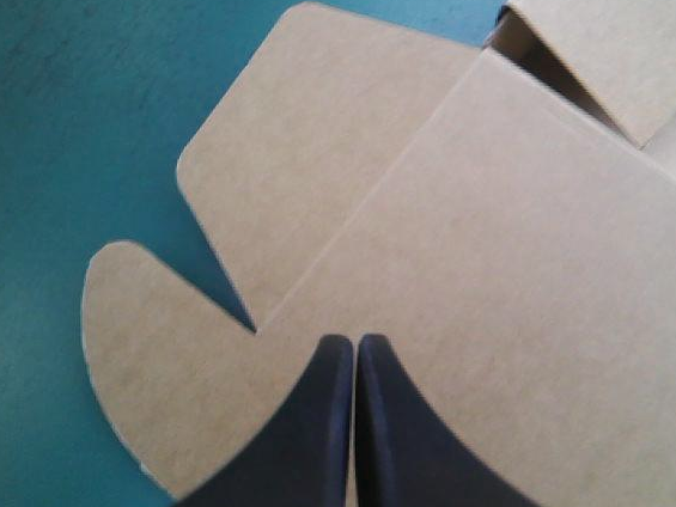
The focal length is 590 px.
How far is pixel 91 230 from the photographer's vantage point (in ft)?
1.181

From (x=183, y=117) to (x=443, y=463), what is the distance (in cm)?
33.6

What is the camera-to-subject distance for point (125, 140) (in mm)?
372

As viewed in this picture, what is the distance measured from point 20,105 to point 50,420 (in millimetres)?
197

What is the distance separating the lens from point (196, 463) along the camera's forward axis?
1.019 ft

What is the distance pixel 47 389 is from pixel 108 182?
0.124 metres

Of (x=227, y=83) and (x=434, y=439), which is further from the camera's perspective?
(x=227, y=83)

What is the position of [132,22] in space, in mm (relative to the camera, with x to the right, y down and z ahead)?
(-137, -155, 392)

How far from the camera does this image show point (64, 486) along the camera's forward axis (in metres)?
0.327

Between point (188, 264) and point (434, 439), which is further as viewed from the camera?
point (188, 264)

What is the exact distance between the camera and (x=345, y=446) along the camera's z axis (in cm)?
8.8

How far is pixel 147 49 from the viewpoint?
387mm

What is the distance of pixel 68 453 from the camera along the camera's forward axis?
331 millimetres

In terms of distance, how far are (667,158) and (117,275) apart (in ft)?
1.068

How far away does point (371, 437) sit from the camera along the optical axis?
0.286 ft

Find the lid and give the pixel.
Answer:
(506, 273)

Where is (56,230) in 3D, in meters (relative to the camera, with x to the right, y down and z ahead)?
(-0.169, -0.014, 0.361)

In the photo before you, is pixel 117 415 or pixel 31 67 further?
pixel 31 67
